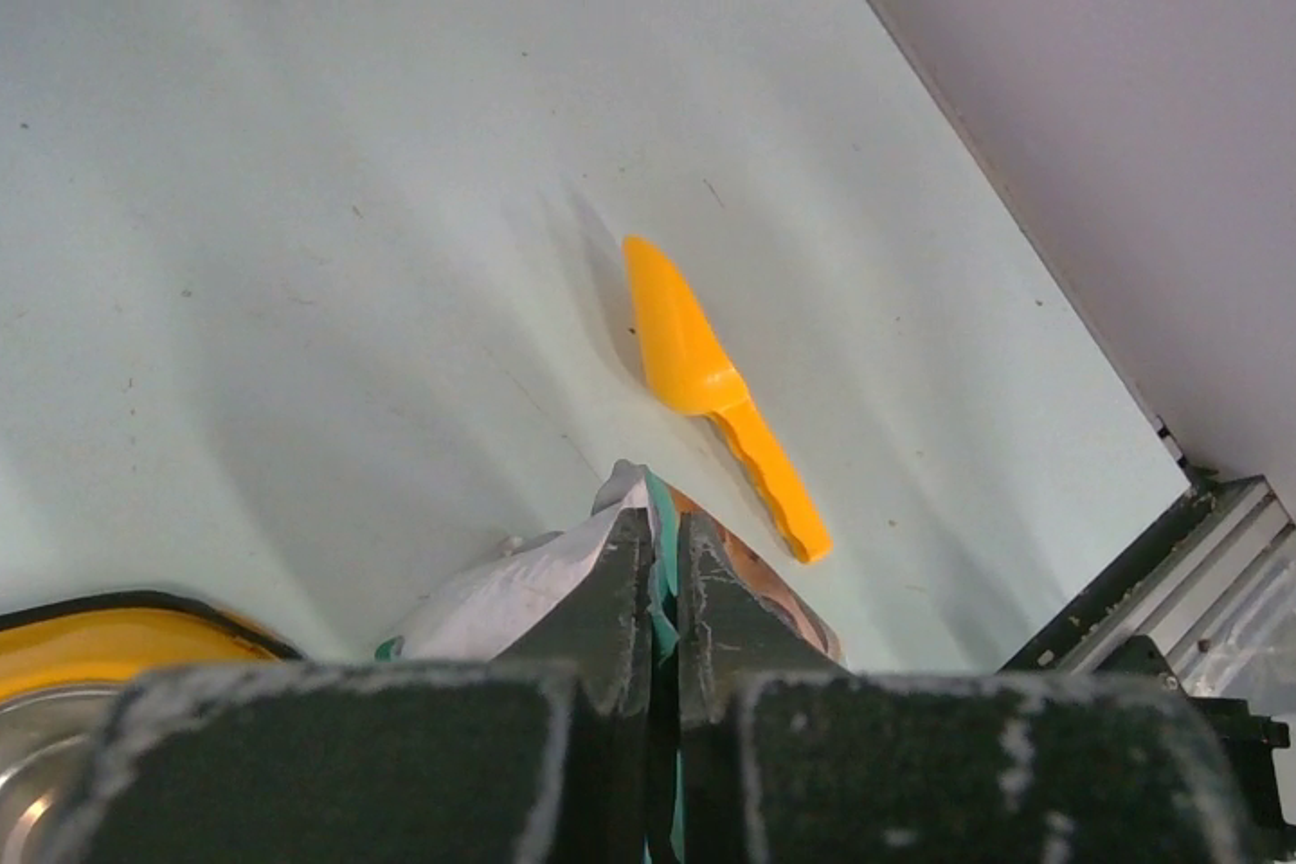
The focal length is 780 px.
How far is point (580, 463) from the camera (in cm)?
47.0
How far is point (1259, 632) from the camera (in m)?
0.610
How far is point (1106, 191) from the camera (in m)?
0.653
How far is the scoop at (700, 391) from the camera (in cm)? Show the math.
Physical size ≈ 21.6 cm
Edges: (626, 265), (801, 561)
Size in pixels = sqrt((801 - 626)^2 + (561 - 265)^2) = 344 px
Depth = focal length * physical size / size in pixels = 780 * 21.6 / 344 = 49.0 cm
